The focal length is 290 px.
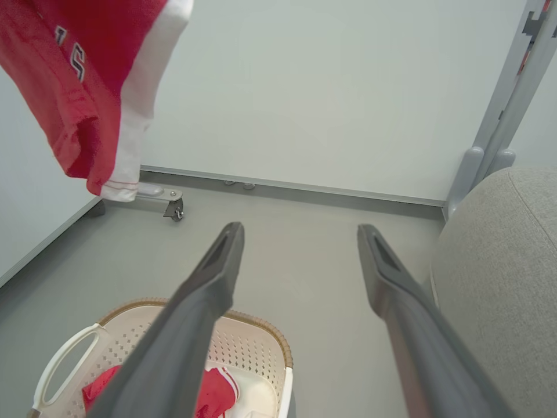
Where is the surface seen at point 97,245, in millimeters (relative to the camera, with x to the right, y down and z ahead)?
(-506, 101, 801)

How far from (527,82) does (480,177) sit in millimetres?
220

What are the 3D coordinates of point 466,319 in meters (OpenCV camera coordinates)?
(0.245, 0.142, 0.343)

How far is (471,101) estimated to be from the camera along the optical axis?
60.0 cm

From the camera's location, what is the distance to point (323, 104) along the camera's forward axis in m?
0.692

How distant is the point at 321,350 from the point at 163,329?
535mm

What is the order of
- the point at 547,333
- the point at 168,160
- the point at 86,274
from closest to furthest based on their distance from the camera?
the point at 547,333 < the point at 86,274 < the point at 168,160

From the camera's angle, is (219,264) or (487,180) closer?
(219,264)

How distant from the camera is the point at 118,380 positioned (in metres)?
0.056

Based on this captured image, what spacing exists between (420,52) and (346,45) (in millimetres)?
151

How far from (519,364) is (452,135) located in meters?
0.551

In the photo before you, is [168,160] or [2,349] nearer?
[2,349]

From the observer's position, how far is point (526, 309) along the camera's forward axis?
0.254m

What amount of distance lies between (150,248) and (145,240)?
4.3 centimetres

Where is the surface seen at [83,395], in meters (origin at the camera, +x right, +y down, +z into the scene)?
(-0.279, 0.264, 0.383)

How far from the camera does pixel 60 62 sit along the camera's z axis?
16.6cm

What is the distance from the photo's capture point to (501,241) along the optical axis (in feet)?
1.063

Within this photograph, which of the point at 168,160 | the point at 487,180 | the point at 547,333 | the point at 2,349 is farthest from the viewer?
the point at 168,160

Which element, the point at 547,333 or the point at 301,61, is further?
the point at 301,61

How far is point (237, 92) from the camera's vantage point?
2.405ft

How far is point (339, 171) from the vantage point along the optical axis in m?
0.786

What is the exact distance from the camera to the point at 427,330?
0.062m

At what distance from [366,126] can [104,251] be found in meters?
0.764
